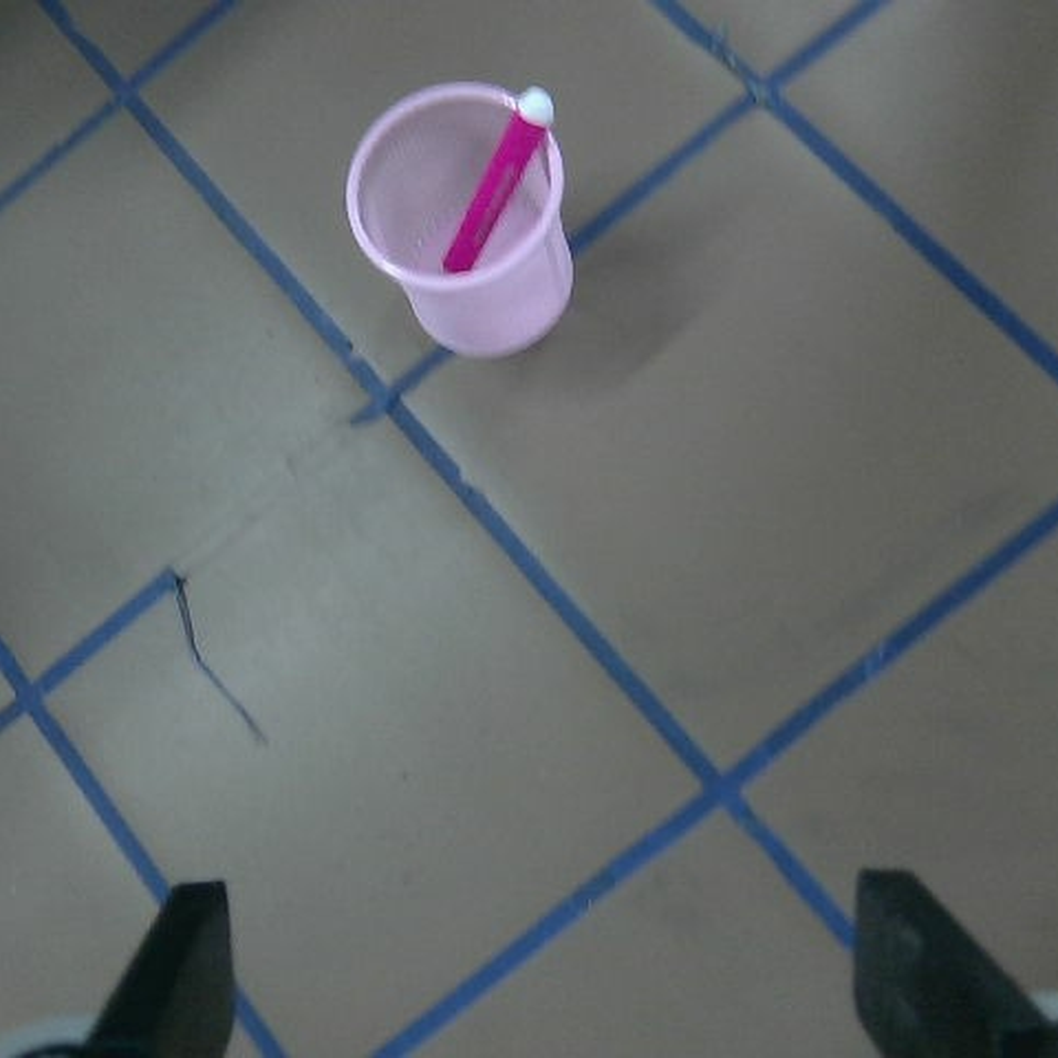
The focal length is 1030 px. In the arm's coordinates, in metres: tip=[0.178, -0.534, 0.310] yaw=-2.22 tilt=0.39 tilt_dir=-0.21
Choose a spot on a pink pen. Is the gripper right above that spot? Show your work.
Pink pen: at (532, 120)
Going straight down, the gripper lands at: (613, 818)
Gap right in the picture ≈ -0.012 m
Gap up in the picture ≈ 0.259 m
Picture right, in the arm's axes = (cos(yaw), sin(yaw)) = (cos(-2.22), sin(-2.22)) = (-0.605, -0.797)
Picture up, in the arm's axes = (-sin(yaw), cos(yaw)) = (0.797, -0.605)
Move = gap right · picture right + gap up · picture up = -0.012 · (-0.605, -0.797) + 0.259 · (0.797, -0.605) = (0.214, -0.147) m
Target = tip + move = (0.178, -0.534) + (0.214, -0.147) = (0.392, -0.681) m
Length of the move = √(0.214² + (-0.147)²) = 0.260 m
Lined up (within 0.02 m)? 0.260 ≥ 0.02, so no
